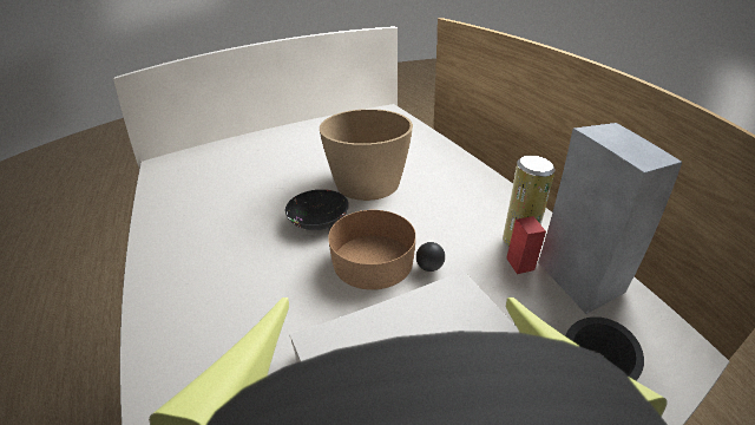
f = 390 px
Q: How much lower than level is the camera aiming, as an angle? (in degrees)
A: 35 degrees
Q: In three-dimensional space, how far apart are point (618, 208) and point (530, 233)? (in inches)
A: 5.0 in
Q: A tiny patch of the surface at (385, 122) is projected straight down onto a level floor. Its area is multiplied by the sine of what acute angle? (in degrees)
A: 8 degrees
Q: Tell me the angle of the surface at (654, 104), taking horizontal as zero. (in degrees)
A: 90 degrees
